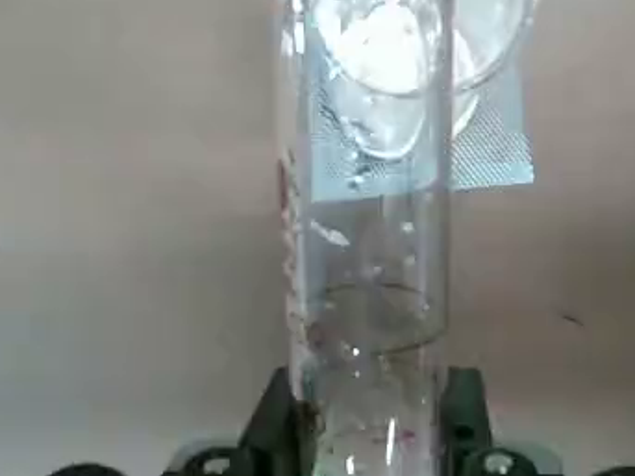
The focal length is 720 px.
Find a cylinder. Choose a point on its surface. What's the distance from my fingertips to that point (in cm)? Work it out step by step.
Where the fingertips would meet: pixel (380, 406), depth ≈ 15.6 cm
Cylinder: pixel (363, 43), depth ≈ 11.0 cm
Ahead = object depth - fingertip depth = 11.0 - 15.6 = -4.6 cm
Right of the fingertips ≈ 0.0 cm
Down from the fingertips ≈ -7.1 cm
Total distance = √(ahead² + right² + down²) = √((-4.6)² + 0.0² + (-7.1)²) = 8.5 cm
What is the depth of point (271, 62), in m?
0.503
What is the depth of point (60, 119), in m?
0.479
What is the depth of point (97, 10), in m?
0.496
